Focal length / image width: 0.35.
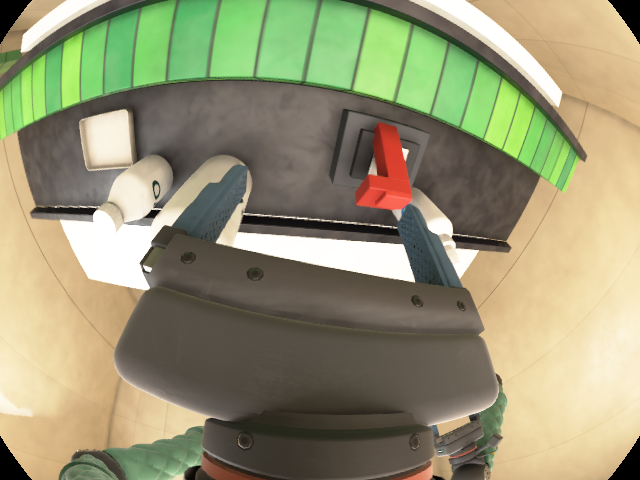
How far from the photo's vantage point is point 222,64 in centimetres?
16.3

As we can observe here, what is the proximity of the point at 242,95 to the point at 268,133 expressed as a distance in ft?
0.229

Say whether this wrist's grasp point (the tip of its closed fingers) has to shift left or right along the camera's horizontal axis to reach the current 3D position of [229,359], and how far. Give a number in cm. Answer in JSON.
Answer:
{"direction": "left", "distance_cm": 2.4}

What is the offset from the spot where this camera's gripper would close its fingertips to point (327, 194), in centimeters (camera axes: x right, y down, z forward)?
(0.7, -4.6, 22.2)

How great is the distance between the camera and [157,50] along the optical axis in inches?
5.23

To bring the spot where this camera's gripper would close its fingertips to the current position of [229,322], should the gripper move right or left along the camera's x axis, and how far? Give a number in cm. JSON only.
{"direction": "left", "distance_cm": 2.6}

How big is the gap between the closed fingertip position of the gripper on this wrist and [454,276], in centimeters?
9.4

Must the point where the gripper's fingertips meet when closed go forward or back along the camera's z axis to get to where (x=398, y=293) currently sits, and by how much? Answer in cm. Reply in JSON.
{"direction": "back", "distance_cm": 8.3}

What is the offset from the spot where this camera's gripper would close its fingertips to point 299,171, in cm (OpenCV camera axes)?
(-3.7, -7.7, 19.1)

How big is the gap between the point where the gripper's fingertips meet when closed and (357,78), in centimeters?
14.6

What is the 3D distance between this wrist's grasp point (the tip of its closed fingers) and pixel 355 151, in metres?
0.170

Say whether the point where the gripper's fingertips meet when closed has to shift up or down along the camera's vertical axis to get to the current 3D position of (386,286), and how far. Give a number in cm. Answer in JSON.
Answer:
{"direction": "down", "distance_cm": 4.4}

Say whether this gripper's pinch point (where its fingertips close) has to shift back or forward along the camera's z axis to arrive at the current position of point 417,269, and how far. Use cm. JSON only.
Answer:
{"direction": "back", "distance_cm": 2.8}

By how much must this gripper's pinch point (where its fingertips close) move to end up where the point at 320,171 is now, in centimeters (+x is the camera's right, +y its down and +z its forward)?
(-0.4, -7.8, 19.5)

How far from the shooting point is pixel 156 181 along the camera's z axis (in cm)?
25.8

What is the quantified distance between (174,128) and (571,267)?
1.630 m

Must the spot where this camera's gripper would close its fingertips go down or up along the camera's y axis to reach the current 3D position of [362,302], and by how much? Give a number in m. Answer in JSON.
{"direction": "down", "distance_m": 0.047}

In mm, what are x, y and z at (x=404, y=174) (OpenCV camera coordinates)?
(95, -74, 235)

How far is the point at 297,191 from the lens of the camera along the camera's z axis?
1.187 ft

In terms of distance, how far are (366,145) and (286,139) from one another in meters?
0.117
